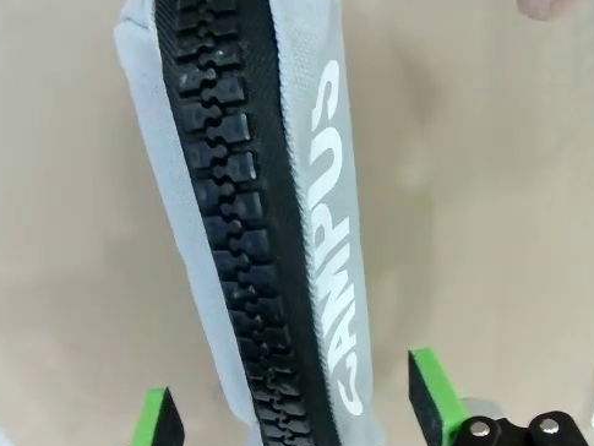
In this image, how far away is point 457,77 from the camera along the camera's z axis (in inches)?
6.88

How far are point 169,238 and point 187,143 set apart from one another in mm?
114

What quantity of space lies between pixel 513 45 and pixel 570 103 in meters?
0.042

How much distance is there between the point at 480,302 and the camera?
22.2cm

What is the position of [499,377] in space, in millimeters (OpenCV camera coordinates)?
(128, 95, 247)

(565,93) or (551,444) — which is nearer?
(551,444)

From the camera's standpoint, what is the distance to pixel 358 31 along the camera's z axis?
6.50 inches

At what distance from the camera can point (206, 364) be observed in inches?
8.91

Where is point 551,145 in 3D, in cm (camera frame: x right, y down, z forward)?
(12.3, -3.9, 18.9)

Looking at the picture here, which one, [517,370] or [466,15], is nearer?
[466,15]

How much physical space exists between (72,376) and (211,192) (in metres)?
0.200

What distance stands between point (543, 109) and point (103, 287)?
22.7 cm

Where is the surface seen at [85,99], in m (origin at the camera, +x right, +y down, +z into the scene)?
(-0.088, -0.053, 0.167)

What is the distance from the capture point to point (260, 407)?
11.4 cm

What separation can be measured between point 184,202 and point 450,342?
0.189 m

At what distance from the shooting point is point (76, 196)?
0.184 m

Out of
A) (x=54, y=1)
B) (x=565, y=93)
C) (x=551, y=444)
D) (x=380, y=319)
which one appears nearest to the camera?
(x=551, y=444)

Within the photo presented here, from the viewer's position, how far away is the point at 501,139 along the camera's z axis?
0.187 metres

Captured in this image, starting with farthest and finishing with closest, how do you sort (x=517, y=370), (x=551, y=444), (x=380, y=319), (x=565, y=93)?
(x=517, y=370), (x=380, y=319), (x=565, y=93), (x=551, y=444)

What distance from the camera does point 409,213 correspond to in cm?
19.9

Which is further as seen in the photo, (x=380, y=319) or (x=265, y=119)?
(x=380, y=319)

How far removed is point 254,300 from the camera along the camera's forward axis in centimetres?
10.0

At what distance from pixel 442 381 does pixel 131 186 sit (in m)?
0.146
